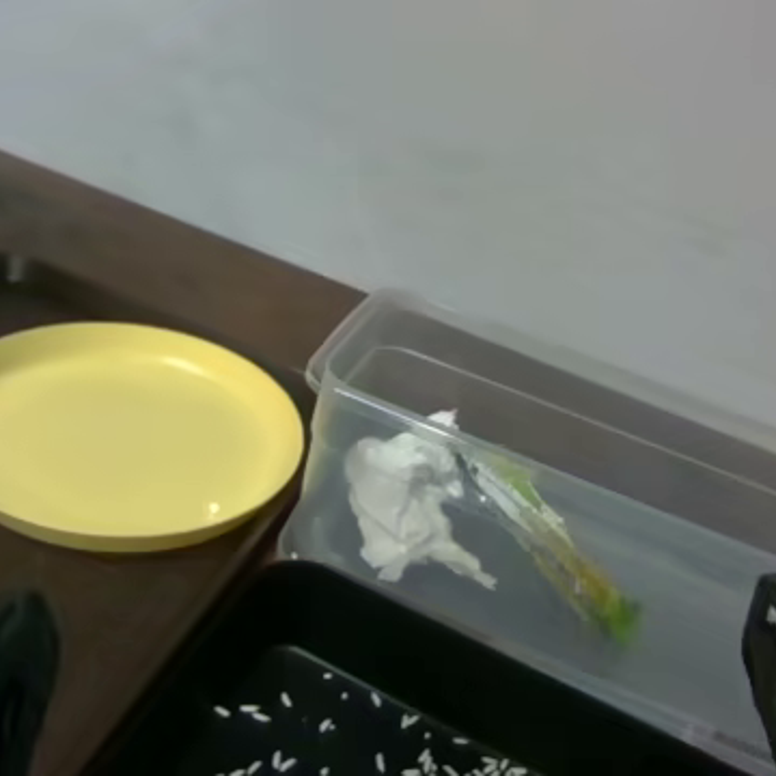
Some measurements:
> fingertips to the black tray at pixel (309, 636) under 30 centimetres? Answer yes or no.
yes
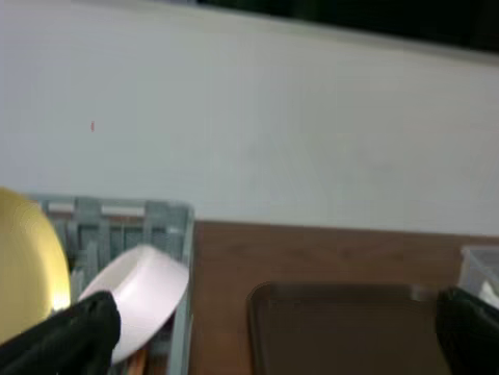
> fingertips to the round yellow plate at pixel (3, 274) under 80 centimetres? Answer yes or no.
yes
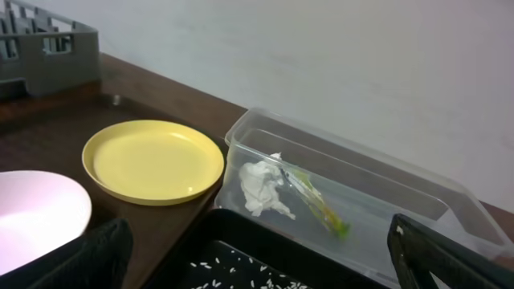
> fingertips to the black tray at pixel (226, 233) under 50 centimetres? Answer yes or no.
yes
